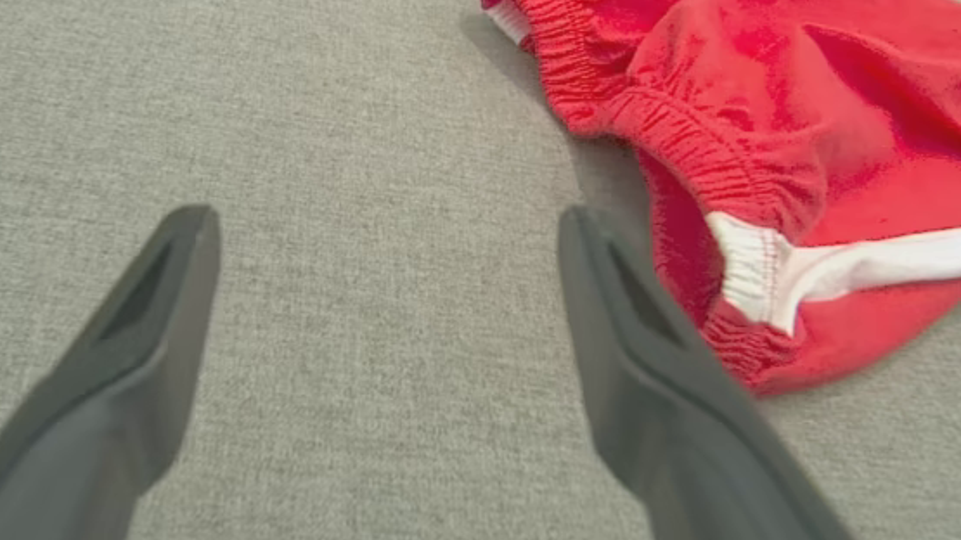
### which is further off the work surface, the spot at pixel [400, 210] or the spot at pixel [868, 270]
the spot at pixel [868, 270]

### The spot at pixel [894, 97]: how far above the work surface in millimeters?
29 mm

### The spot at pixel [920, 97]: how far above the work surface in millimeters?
32 mm

